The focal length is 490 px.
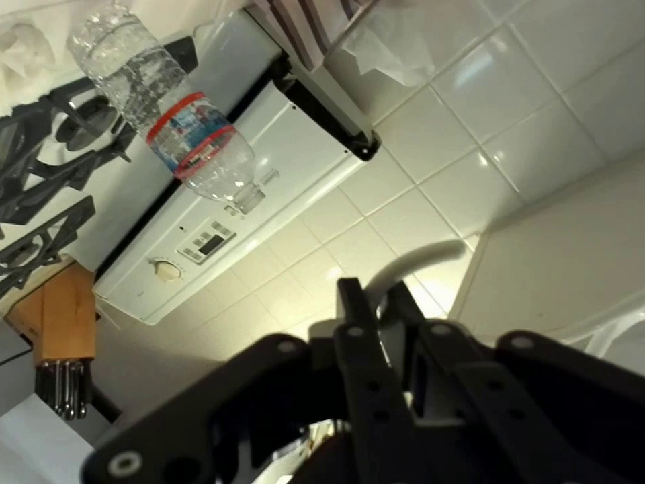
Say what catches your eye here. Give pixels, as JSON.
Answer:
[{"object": "coat hanger", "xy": [418, 259]}]

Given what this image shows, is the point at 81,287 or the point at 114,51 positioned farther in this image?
the point at 81,287

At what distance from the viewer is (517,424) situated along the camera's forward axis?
0.088 metres

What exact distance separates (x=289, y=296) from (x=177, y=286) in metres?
0.227

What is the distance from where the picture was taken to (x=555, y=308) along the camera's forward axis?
488mm

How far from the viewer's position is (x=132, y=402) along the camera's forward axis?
157.9cm

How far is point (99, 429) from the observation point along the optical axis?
1613mm

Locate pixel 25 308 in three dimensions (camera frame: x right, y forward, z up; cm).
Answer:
(-69.3, 110.1, -15.6)

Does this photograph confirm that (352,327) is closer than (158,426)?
No

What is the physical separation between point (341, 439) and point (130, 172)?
2.807 feet

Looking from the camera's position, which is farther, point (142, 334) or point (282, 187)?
point (142, 334)

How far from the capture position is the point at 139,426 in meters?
0.089

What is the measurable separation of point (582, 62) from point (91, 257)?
969mm

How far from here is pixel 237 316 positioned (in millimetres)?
1108

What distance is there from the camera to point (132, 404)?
1.593 metres

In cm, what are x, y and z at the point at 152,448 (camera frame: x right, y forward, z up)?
(-3.0, 8.4, -3.6)

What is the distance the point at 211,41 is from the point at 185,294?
21.13 inches

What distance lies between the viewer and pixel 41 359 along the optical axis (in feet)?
3.541
